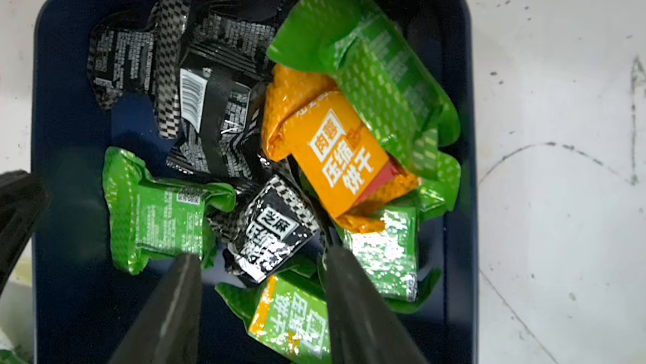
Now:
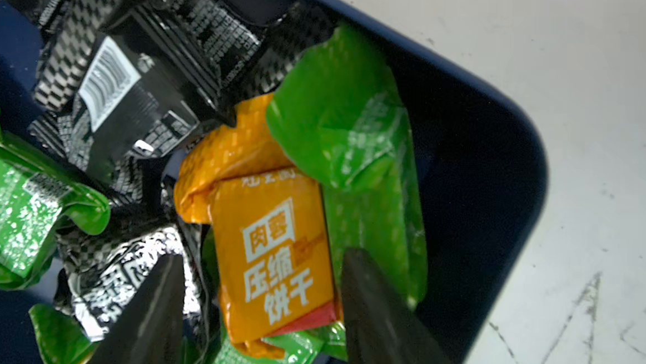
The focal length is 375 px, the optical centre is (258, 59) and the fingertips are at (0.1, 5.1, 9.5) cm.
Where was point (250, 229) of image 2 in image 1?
[314, 140]
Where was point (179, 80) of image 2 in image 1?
[231, 72]
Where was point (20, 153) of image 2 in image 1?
[167, 182]
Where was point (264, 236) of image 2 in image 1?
[325, 140]
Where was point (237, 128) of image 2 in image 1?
[277, 83]
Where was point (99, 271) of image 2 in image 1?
[244, 232]
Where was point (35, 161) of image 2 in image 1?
[178, 183]
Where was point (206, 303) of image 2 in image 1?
[314, 210]
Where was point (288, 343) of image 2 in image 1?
[386, 216]
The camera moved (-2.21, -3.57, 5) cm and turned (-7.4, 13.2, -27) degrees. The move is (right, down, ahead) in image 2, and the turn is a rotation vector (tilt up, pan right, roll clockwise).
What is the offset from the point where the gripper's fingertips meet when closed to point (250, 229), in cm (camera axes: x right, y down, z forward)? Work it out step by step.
Same point in image 1: (314, 140)
Lens distortion: small
With the camera's turn undone = (314, 140) rotated by (7.4, -13.2, 27) degrees = (199, 88)
Disparity in y = 88 - 229 = -141 px
Pixels from centre = 88 - 59 = 29 px
Depth = (focal length * move down - pixels from centre * move ahead) / disparity = (375 * (-3.57) - 29 * 5) / (-141) = (-1338.75 - 145) / (-141) = -1483.75 / (-141) = 10.5 cm
Right of the camera: about -0.2 cm
Down from the camera: about 4.4 cm
From the fingertips = (right, down, depth) - fingertips = (-0.2, 4.4, 10.5) - (0.1, 5.1, 9.5) = (-0.3, -0.7, 1.0) cm
Would the fingertips close on that exact spot? maybe
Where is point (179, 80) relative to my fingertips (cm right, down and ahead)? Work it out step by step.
Same point in image 1: (231, 72)
Lens distortion: small
With the camera's turn undone = (231, 72) rotated by (7.4, -13.2, 27) degrees = (152, -11)
Disparity in y = -11 - 80 = -91 px
Pixels from centre = -11 - 59 = -70 px
Depth = (focal length * move down - pixels from centre * move ahead) / disparity = (375 * (-3.57) - (-70) * 5) / (-91) = (-1338.75 - (-350)) / (-91) = -988.75 / (-91) = 10.9 cm
Right of the camera = (x - centre x) * depth / focal length = (179 - 258) * 10.9 / 375 = -2.3 cm
Down from the camera = (y - centre y) * depth / focal length = (80 - 59) * 10.9 / 375 = 0.6 cm
From the fingertips = (right, down, depth) - fingertips = (-2.3, 0.6, 10.9) - (0.1, 5.1, 9.5) = (-2.4, -4.5, 1.4) cm
Would the fingertips close on that exact spot? no
